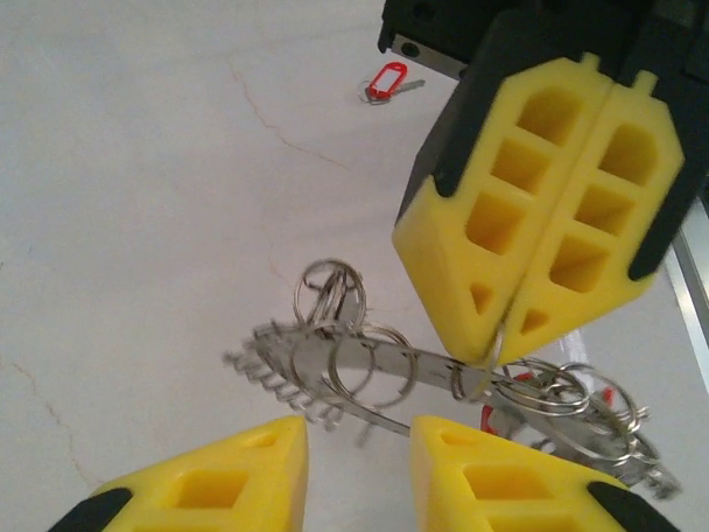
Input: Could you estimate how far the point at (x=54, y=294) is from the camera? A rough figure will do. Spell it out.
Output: thirty-three centimetres
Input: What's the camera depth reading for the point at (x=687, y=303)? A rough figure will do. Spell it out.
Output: twenty-nine centimetres
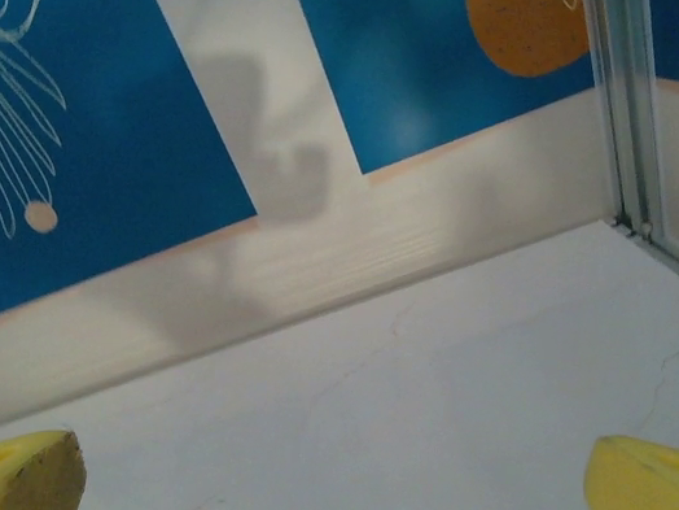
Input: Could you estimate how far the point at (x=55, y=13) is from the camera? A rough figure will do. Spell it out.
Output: forty-eight centimetres
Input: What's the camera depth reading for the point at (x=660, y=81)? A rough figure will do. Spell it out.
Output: forty-eight centimetres
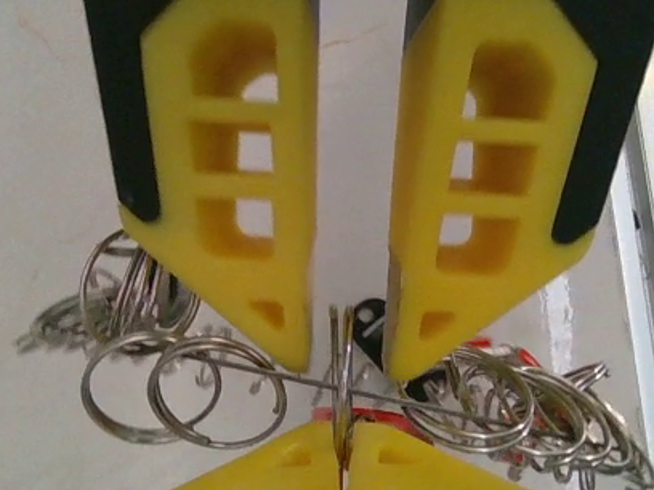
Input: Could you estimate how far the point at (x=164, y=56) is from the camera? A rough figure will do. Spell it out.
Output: eight centimetres
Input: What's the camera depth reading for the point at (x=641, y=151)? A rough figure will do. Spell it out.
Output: twenty-eight centimetres
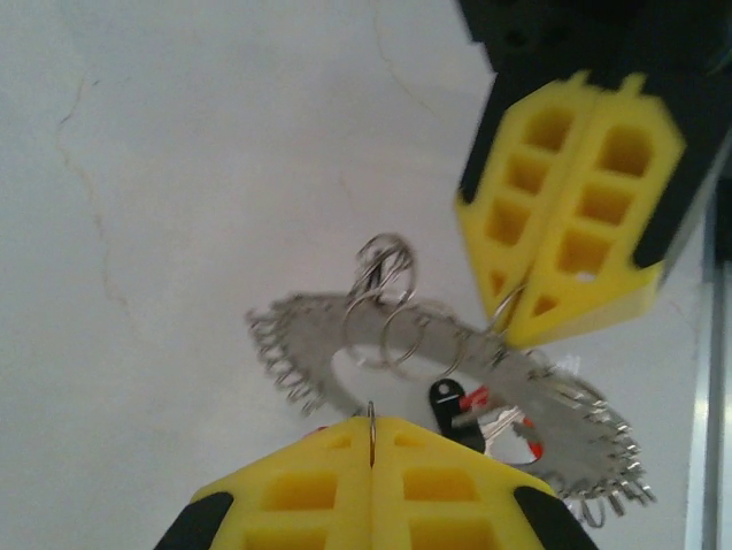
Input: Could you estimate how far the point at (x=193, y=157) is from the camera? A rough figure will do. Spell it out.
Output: thirty-three centimetres
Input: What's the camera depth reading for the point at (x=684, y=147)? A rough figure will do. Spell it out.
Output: nine centimetres
